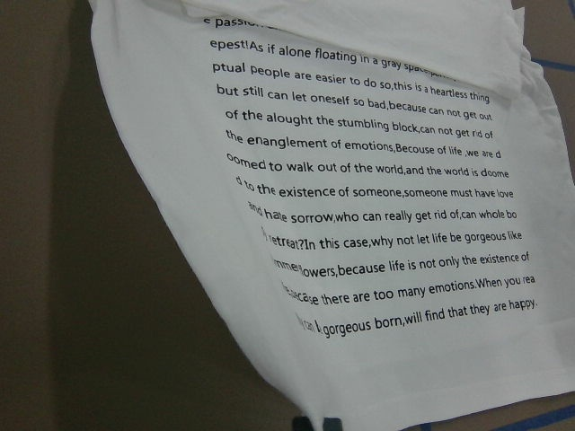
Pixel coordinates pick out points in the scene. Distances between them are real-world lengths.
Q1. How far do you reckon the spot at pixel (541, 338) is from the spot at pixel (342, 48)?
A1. 0.341 m

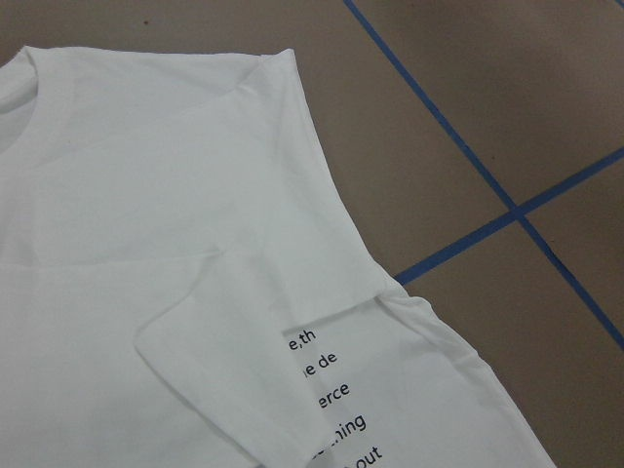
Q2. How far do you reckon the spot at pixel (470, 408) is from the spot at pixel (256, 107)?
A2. 0.298 m

